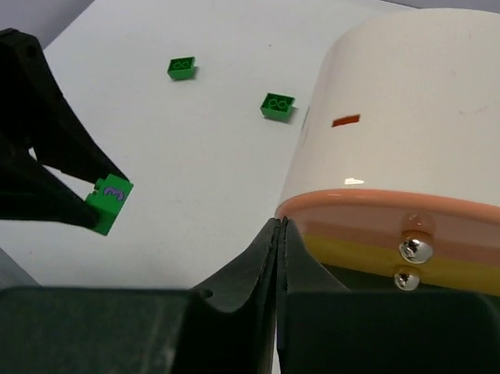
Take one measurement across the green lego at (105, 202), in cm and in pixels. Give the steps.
Real span ~ 2.3 cm
Edges: (89, 194), (119, 210)
Span in pixels = sqrt((119 - 89)**2 + (210 - 194)**2) = 34 px
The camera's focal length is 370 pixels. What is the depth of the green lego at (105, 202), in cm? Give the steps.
Distance = focal length * real span / span in pixels = 370 * 2.3 / 34 = 25.0 cm
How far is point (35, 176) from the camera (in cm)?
22.6
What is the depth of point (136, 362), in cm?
3.0
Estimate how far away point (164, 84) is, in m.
0.669
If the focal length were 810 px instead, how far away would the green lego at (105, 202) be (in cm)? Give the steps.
Distance = focal length * real span / span in pixels = 810 * 2.3 / 34 = 54.8 cm
